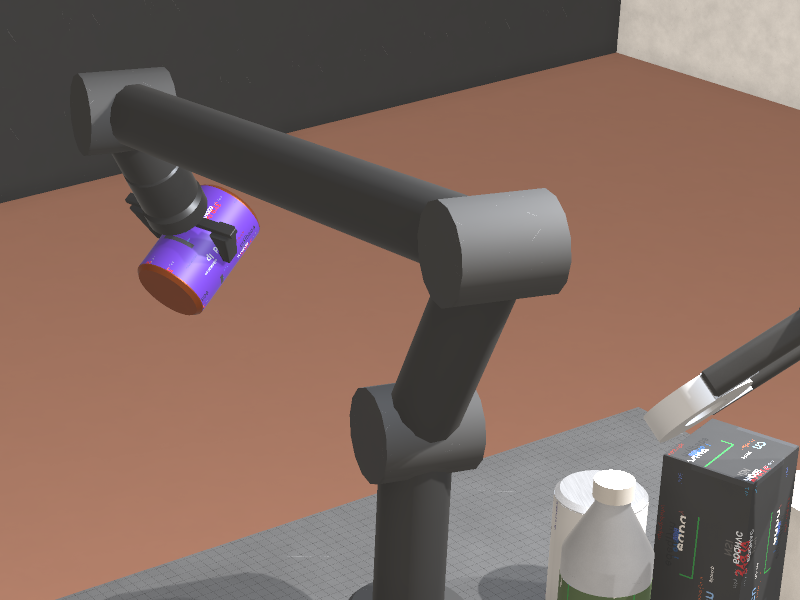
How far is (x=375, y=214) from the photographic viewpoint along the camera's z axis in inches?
58.33

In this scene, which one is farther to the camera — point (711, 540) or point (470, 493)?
point (470, 493)

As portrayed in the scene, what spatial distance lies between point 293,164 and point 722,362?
0.41m

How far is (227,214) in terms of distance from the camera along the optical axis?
2022 mm

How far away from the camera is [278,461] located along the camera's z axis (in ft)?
12.41

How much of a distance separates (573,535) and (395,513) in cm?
13.9

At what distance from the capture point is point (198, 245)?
200.4 cm

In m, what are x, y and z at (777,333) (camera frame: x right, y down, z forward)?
(0.237, 0.021, 1.329)

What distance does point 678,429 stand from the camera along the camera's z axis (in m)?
1.37

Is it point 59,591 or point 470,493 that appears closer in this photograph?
point 470,493

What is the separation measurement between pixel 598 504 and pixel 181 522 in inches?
84.11

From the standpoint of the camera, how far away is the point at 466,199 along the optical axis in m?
1.39

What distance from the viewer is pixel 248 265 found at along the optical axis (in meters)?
4.63

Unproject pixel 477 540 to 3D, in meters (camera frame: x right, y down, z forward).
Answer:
(0.066, 0.204, 1.800)

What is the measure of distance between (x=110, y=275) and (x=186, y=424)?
735mm

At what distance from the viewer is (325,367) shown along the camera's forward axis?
4.16 meters

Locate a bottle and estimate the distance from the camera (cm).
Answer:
[607, 546], 149.7 cm

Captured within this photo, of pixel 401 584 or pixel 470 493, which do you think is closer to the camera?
pixel 401 584
